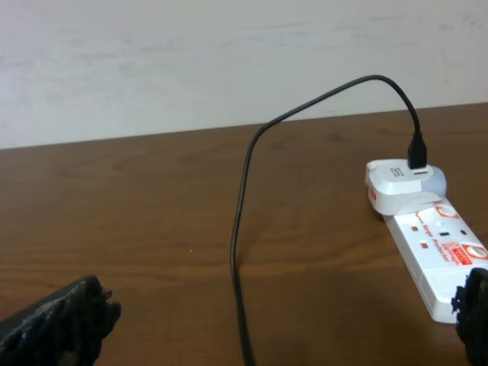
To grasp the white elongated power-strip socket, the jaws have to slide right.
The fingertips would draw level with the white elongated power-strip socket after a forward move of 17.0cm.
